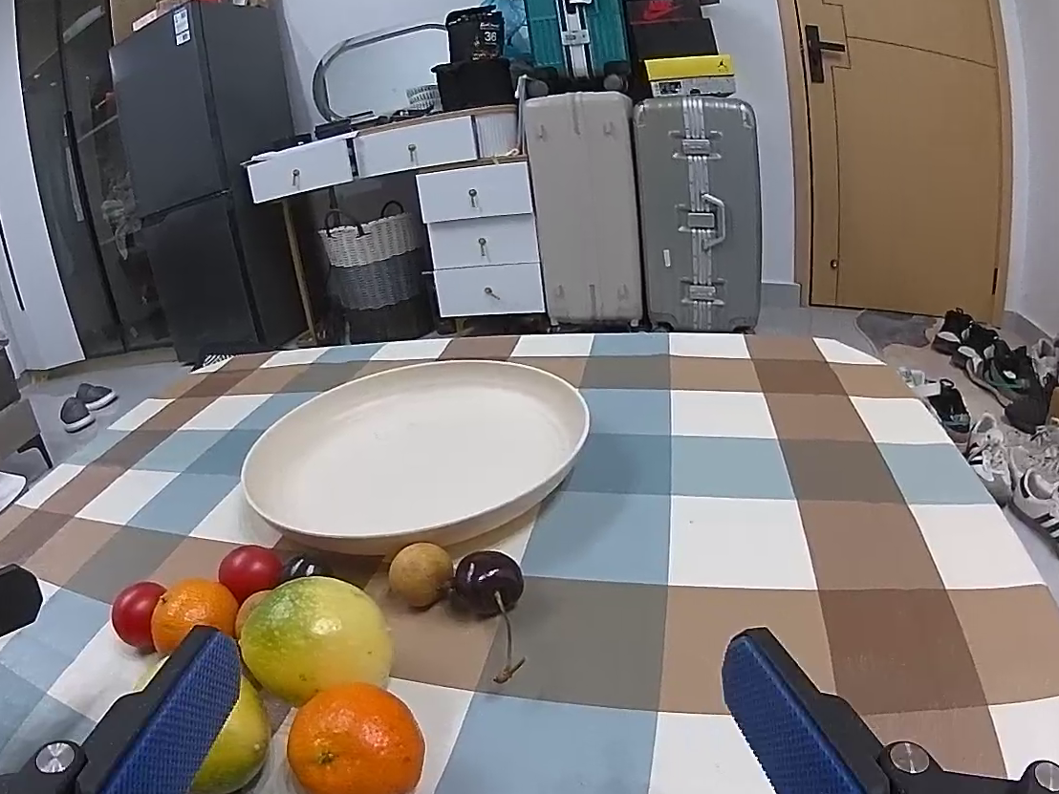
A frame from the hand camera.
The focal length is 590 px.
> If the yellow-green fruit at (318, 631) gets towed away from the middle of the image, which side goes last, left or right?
Right.
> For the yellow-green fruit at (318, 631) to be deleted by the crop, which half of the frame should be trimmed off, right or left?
Left.
